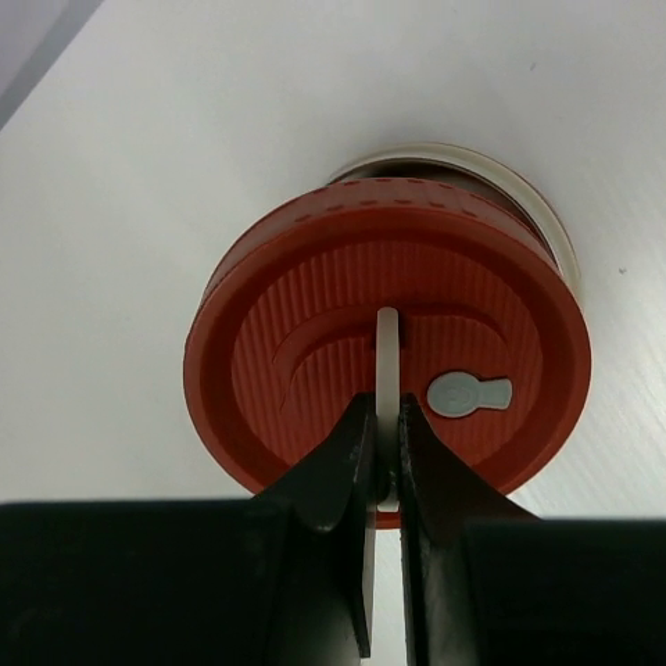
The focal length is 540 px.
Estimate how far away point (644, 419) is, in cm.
22.3
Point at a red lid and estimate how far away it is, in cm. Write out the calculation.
Pixel: (280, 343)
Opposite edges: (189, 335), (587, 335)
Span in pixels = 587 - 189 = 398 px
True span ≈ 10.5 cm
Depth = focal length · true span / span in pixels = 540 · 10.5 / 398 = 14.2 cm
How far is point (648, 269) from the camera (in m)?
0.207
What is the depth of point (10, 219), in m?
0.309
